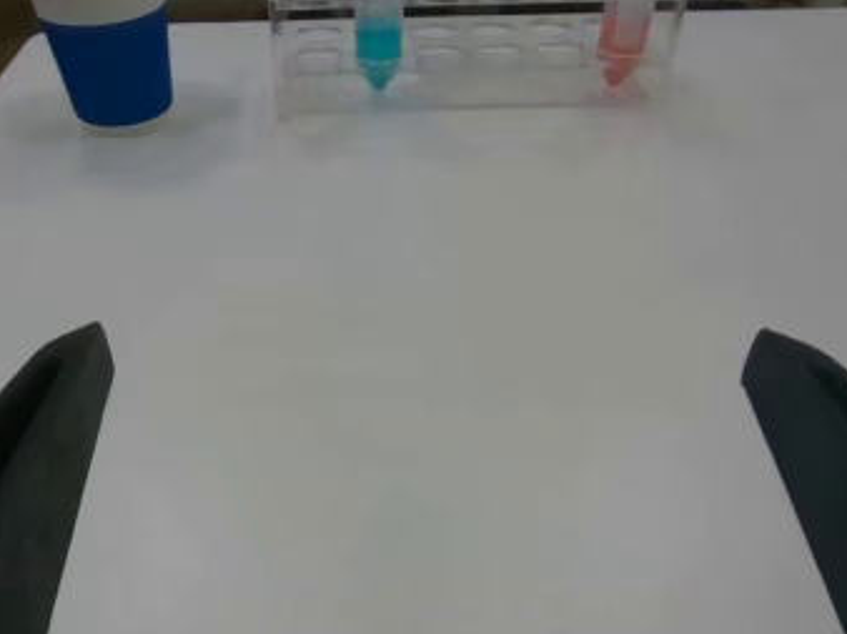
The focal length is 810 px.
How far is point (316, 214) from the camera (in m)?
0.417
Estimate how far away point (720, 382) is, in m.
0.322
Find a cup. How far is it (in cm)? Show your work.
Pixel: (124, 58)
Opposite edges: (47, 39), (165, 32)
Apparent size = √((165 - 47)² + (39 - 32)²) = 118 px
Physical size ≈ 6.4 cm
Depth = focal length × physical size / apparent size = 810 × 6.4 / 118 = 43.9 cm
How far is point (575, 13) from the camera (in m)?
0.535
